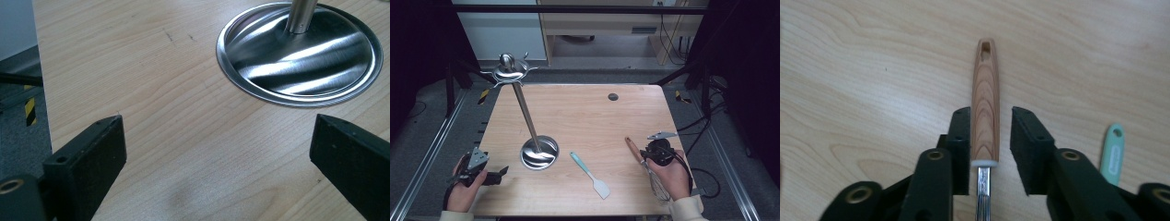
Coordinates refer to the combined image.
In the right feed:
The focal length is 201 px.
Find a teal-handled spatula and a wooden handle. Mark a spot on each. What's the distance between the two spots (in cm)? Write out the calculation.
Teal-handled spatula: at (1113, 154), depth ≈ 16.2 cm
Wooden handle: at (985, 101), depth ≈ 16.2 cm
Gap in the image plane ≈ 11.3 cm
Depth gap = 16.2 - 16.2 = 0.0 cm
Distance = sqrt(gap in the image plane^2 + depth gap^2) = sqrt(11.3^2 + 0.0^2) = 11.3 cm
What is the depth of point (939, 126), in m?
0.17
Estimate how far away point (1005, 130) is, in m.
0.17
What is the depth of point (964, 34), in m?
0.21
